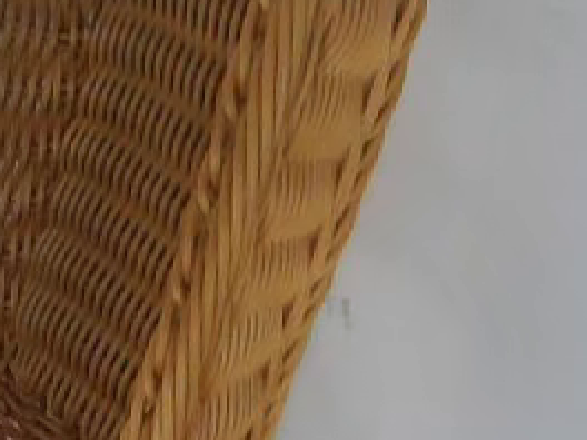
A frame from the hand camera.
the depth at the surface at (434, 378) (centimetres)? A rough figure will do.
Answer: 31
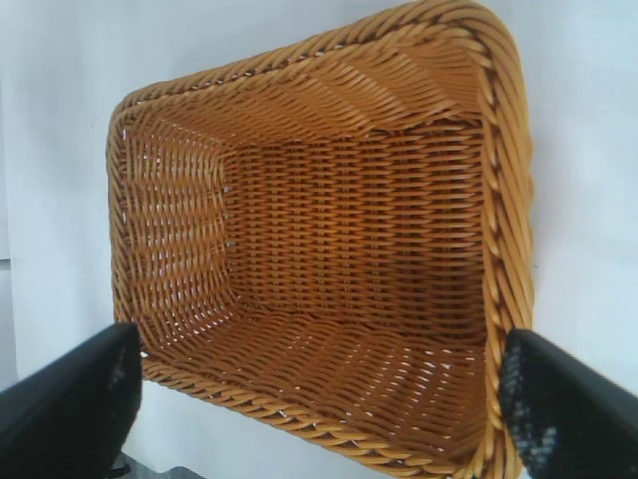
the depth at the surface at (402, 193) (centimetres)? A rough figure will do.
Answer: 29
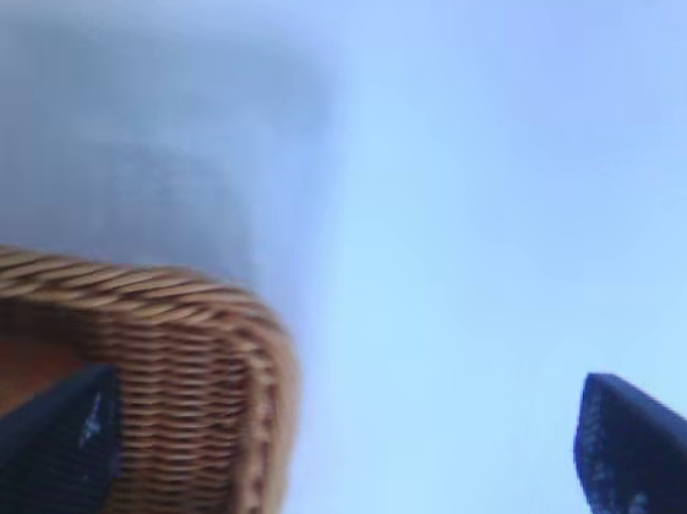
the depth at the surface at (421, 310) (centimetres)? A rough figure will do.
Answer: 29
